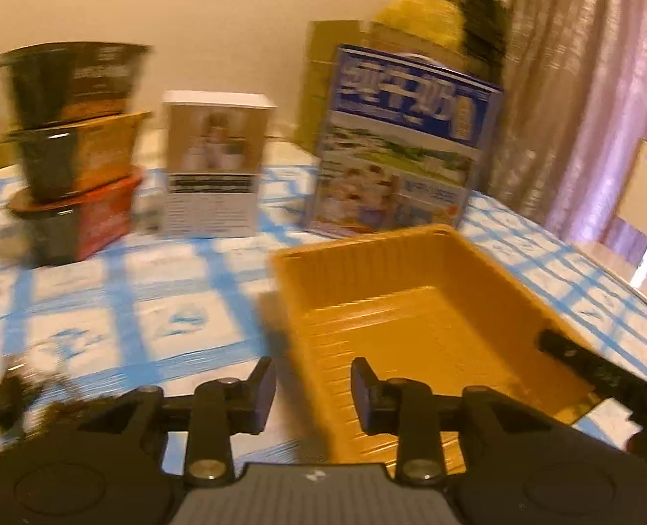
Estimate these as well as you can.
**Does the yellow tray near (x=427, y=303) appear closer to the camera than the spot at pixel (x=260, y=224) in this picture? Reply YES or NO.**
YES

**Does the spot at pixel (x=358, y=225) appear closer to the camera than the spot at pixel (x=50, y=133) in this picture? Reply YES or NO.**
NO

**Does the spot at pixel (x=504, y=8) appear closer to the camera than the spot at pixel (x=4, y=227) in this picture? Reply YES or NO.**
NO

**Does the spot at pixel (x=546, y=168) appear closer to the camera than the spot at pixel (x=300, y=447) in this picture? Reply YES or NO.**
NO

